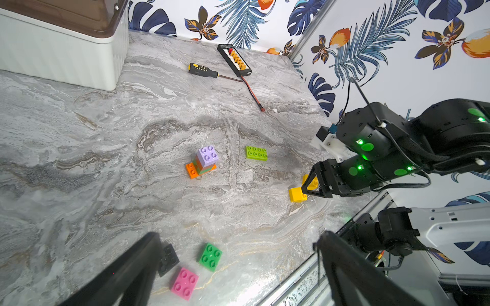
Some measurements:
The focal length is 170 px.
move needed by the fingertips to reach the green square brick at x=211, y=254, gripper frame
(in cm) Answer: Travel 5.2 cm left, 21.4 cm down and 12.8 cm forward.
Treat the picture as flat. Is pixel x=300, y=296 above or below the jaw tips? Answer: Pixel x=300, y=296 appears below the jaw tips in the picture.
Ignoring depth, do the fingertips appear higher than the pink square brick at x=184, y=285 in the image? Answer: Yes.
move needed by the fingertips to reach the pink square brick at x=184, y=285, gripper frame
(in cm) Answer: Travel 9.0 cm left, 22.2 cm down and 8.6 cm forward.
